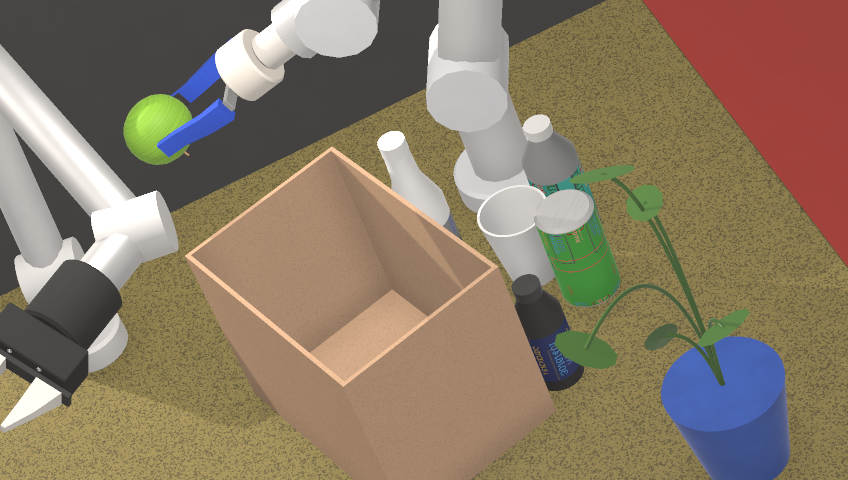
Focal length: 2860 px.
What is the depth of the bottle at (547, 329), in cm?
299.3
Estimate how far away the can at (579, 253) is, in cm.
317.0
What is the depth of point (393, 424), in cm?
285.6
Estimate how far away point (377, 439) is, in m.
2.852
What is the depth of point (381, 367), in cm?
281.1
